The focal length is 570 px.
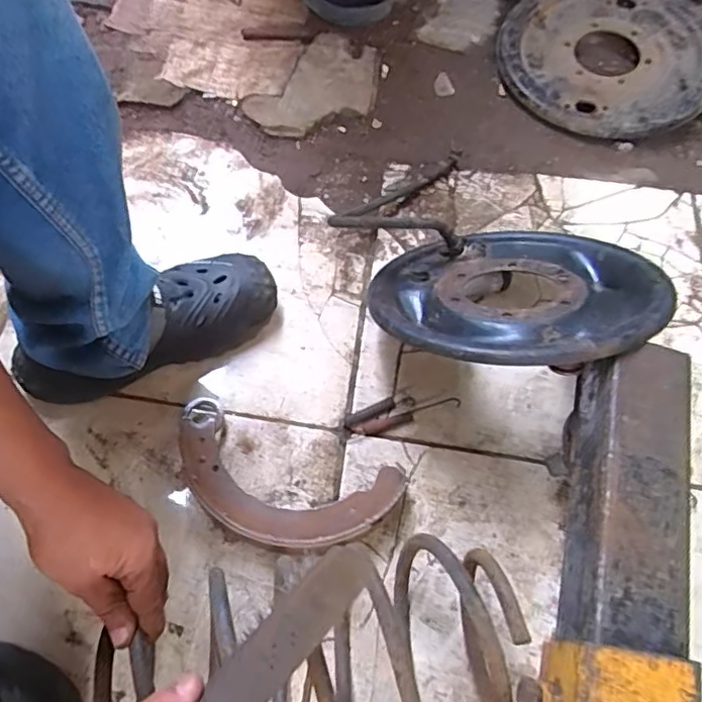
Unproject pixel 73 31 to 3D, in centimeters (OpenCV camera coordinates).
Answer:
(-15.9, -18.3, 31.6)

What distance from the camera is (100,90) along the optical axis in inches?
13.71

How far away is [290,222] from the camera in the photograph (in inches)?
28.40

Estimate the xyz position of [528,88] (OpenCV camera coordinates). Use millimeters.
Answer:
(244, -366, 823)

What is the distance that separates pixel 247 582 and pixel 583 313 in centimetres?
39.1

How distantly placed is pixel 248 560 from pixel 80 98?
0.405m

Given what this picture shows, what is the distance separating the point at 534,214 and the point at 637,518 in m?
0.453

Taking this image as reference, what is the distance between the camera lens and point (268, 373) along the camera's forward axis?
0.622 metres

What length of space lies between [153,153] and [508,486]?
61.2cm

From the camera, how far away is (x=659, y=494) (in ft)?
1.372

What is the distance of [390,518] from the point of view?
551mm

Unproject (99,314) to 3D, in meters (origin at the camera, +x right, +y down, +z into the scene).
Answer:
(-0.203, -0.029, 0.445)

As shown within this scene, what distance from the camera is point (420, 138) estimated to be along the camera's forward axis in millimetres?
801

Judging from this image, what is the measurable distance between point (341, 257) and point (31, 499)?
464 mm

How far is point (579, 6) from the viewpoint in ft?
2.889

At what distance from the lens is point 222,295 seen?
0.594 m

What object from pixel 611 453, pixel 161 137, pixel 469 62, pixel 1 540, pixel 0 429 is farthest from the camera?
pixel 469 62

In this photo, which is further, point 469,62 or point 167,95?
point 469,62

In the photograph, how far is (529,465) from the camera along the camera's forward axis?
1.942ft

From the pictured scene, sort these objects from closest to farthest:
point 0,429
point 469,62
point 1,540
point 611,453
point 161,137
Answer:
point 0,429, point 611,453, point 1,540, point 161,137, point 469,62

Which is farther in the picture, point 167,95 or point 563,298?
point 167,95

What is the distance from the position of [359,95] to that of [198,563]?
0.660m

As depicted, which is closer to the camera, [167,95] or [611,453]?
[611,453]
